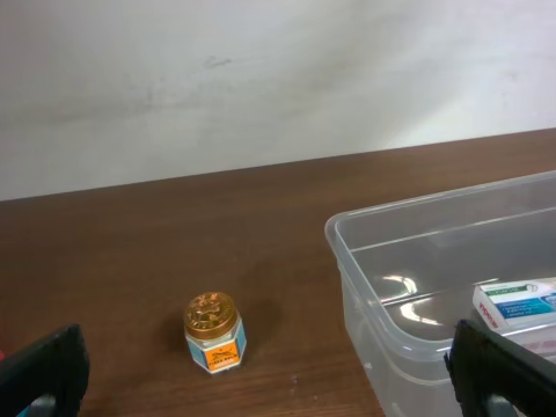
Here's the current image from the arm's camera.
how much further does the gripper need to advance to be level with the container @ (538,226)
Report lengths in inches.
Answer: about 8.2 inches
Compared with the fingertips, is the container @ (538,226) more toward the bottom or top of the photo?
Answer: top
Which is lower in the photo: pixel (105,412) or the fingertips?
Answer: pixel (105,412)
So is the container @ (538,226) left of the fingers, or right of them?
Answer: right
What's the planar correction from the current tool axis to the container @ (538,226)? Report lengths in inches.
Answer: 8.9 inches right, 3.1 inches down
